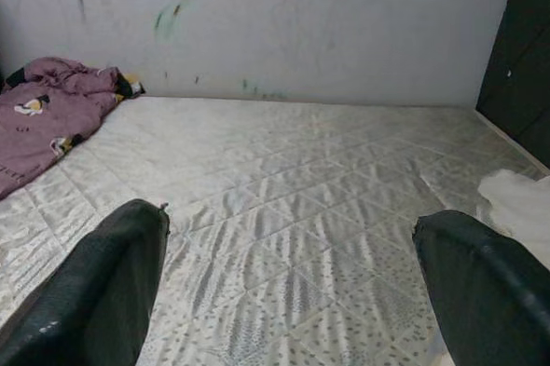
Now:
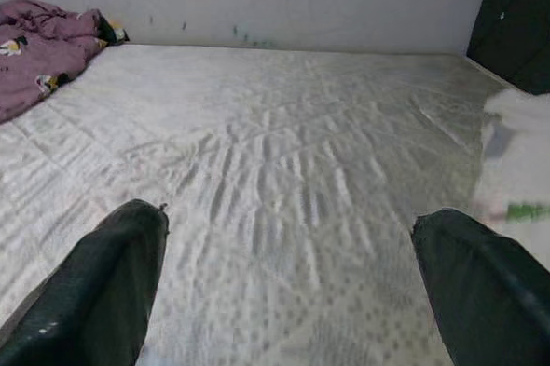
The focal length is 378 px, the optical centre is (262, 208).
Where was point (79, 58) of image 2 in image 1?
[95, 116]
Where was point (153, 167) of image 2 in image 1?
hidden
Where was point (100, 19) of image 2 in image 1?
[117, 75]
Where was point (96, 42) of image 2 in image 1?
[113, 97]
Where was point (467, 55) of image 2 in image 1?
[476, 108]
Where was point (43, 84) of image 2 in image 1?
[57, 147]
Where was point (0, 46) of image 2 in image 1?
[24, 105]
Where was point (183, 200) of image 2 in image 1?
[169, 286]
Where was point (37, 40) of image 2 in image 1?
[59, 97]
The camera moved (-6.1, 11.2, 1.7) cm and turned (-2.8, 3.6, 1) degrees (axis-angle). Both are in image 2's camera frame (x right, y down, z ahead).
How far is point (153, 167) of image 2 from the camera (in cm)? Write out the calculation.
Match in image 1: hidden, so can't triangulate
Depth: about 66.4 cm
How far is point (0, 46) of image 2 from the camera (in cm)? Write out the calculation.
Match in image 1: (24, 105)
Lens distortion: small
With the camera's turn undone = (24, 105) rotated by (2.8, -3.6, -1) degrees = (-17, 85)
Parallax in y = 85 - 46 = 39 px
Pixels from centre = 85 - 208 = -123 px
Depth = (focal length * move down - pixels from centre * move ahead) / parallax = (378 * 11.2 - (-123) * 1.7) / 39 = (4233.6 - (-209.1)) / 39 = 4442.7 / 39 = 113.9 cm
